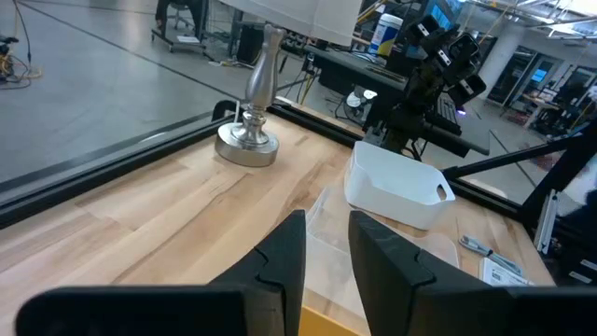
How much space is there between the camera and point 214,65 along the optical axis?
397.2 cm

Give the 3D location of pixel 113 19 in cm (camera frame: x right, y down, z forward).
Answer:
(-272.3, -219.6, 432.6)

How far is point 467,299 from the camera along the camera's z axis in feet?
0.142

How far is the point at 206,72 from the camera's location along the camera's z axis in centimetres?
369.8

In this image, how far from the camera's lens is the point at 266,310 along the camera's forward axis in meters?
0.043

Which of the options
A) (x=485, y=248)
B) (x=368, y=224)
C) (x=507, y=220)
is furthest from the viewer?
(x=507, y=220)

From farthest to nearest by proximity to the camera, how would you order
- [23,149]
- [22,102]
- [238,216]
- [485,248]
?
[22,102] > [23,149] > [485,248] > [238,216]

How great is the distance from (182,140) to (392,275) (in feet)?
1.864

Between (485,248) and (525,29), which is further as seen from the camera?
(525,29)

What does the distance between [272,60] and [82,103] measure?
8.278 ft

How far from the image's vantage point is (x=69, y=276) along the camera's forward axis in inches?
11.63

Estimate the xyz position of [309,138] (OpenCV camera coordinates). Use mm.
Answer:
(21, -84, 794)

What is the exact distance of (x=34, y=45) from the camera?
9.636 feet

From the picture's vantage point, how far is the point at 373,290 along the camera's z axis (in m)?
0.081

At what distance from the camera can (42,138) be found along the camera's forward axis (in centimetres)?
191.8

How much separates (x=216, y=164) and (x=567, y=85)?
5397mm

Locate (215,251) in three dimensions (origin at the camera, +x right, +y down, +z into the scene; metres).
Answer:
(-0.110, 0.104, 0.387)

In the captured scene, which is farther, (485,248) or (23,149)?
(23,149)

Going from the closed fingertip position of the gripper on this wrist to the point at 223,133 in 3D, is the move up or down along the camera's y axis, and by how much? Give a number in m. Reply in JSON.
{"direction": "up", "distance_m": 0.095}

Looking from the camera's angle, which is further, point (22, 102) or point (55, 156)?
point (22, 102)

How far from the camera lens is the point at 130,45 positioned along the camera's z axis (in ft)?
12.074

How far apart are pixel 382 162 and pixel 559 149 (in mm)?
409

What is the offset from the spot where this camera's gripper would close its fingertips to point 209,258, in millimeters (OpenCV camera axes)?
(-124, 89, 264)

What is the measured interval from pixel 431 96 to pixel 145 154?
61.5 cm

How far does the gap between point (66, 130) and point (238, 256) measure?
2.287 metres

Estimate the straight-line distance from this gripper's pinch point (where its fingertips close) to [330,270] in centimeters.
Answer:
31.9

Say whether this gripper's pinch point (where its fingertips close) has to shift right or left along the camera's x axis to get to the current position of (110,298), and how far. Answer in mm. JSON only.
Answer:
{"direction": "left", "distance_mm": 32}
